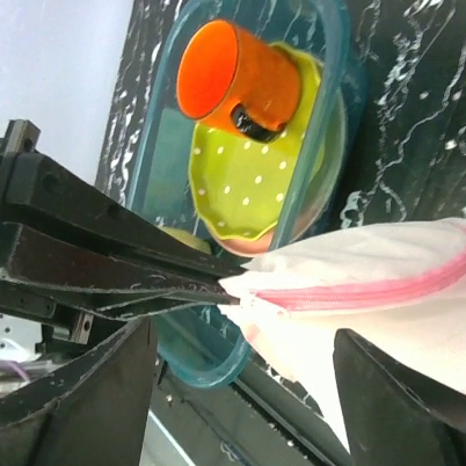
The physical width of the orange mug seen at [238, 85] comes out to 8cm.
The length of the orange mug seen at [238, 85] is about 12cm.
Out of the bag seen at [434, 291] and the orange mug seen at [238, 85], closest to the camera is the bag.
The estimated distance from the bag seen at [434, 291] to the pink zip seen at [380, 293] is 3cm.
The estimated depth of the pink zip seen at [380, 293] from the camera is 20cm.
